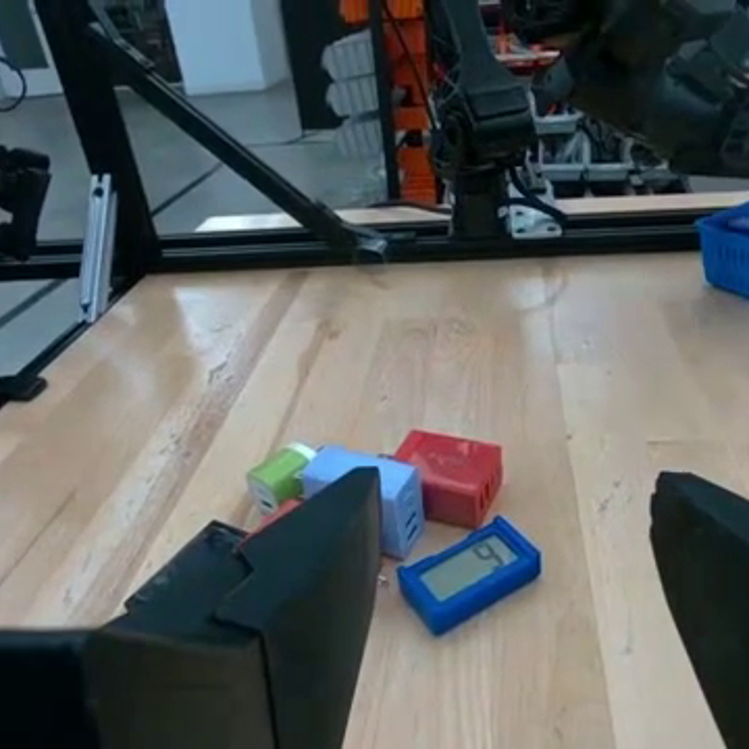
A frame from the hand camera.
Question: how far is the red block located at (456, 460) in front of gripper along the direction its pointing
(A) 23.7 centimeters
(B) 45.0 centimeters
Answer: (A)

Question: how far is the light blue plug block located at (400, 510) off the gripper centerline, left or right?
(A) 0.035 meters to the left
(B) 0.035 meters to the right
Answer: (A)

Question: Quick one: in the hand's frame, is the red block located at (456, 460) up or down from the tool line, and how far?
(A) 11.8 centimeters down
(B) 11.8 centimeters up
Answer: (A)

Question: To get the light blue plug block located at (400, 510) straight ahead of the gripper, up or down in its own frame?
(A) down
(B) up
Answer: (A)

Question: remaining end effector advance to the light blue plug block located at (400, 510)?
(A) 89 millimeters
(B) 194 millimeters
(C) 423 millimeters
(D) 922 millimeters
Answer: (B)

